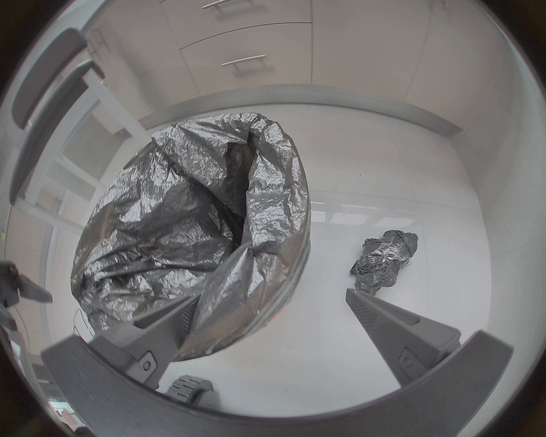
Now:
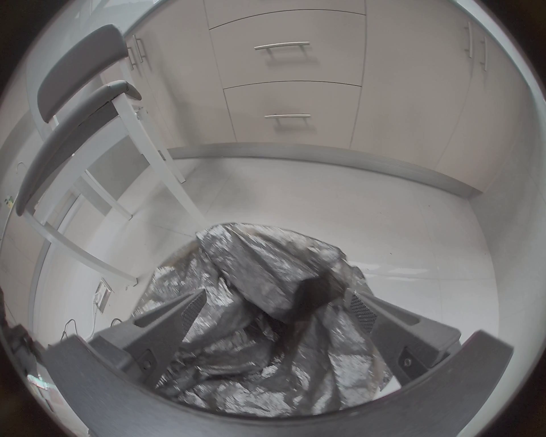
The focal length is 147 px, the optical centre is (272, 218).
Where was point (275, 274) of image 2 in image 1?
[208, 145]
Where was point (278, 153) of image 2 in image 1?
[243, 100]
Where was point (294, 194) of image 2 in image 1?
hidden
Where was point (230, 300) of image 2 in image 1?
[178, 181]
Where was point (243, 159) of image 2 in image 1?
[210, 112]
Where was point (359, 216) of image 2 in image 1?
[325, 143]
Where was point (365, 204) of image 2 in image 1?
[332, 133]
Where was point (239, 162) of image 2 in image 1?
[207, 115]
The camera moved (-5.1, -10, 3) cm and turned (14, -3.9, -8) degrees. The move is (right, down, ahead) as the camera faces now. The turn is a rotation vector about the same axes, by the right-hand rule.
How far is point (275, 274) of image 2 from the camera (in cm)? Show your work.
In image 1: (208, 145)
Lens distortion: too large to triangulate
Depth by eye ≈ 12.9 cm
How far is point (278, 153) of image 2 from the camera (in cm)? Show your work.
In image 1: (243, 100)
Lens distortion: too large to triangulate
Depth by eye ≈ 64.6 cm
